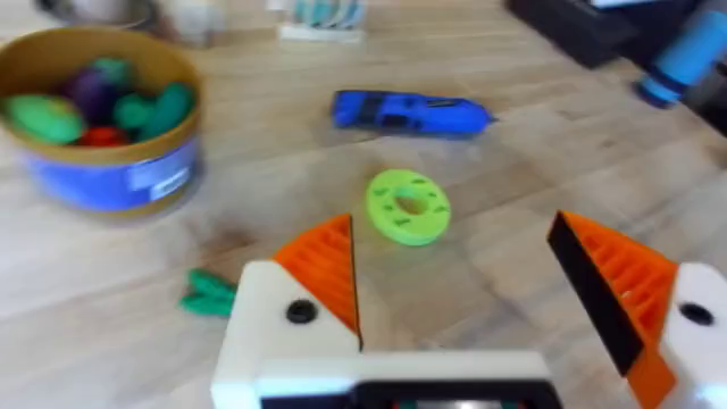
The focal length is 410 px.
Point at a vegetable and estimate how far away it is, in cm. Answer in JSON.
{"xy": [208, 292], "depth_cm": 32.4}
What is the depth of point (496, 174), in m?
0.532
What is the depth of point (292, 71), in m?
0.548
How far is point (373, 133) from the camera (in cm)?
51.1
